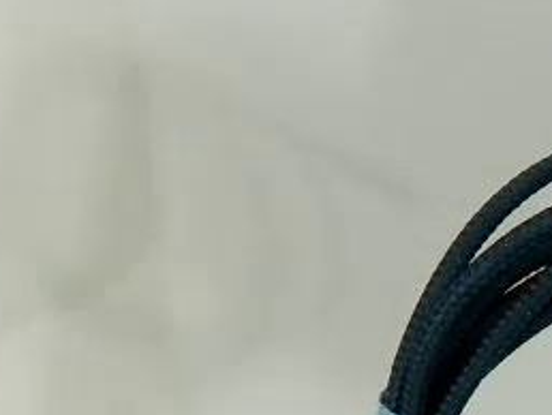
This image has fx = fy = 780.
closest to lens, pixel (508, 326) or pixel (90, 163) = pixel (508, 326)
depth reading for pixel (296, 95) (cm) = 38.9
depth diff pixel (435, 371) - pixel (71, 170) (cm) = -26.8
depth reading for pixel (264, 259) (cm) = 38.6
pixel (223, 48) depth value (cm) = 39.8
